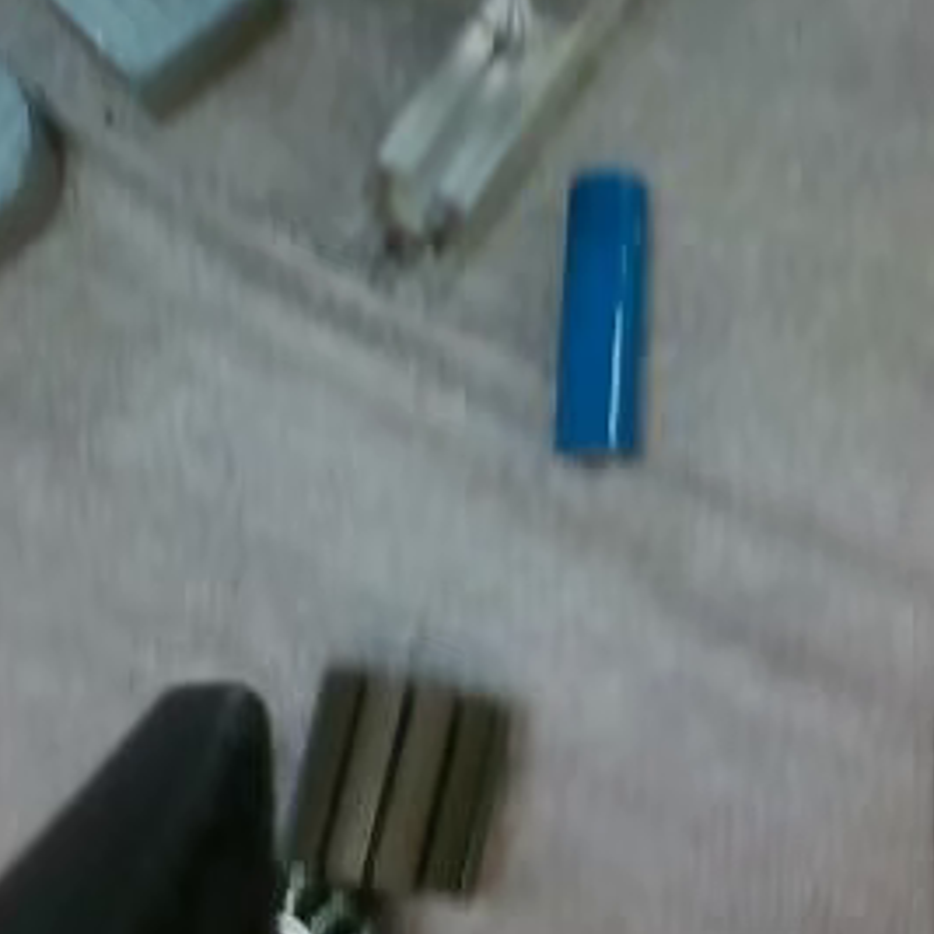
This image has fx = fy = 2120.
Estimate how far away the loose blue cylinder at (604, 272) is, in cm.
48.2
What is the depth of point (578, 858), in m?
0.443
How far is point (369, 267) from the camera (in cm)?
48.3
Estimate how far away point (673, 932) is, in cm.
43.8
